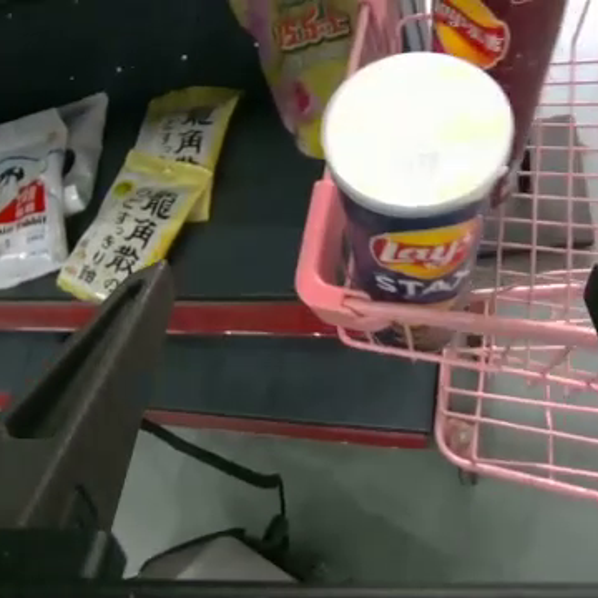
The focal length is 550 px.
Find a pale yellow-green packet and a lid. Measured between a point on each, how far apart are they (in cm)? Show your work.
Pale yellow-green packet: at (158, 188), depth: about 62.5 cm
Lid: at (416, 118), depth: about 18.9 cm
Offset in the image plane: about 23.8 cm
Depth offset = 62.5 - 18.9 = 43.6 cm
Straight-line distance = sqrt(offset in the image plane^2 + depth offset^2) = sqrt(23.8^2 + 43.6^2) = 49.7 cm
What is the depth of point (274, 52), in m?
0.520
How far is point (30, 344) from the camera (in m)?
1.155
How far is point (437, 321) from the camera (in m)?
0.261
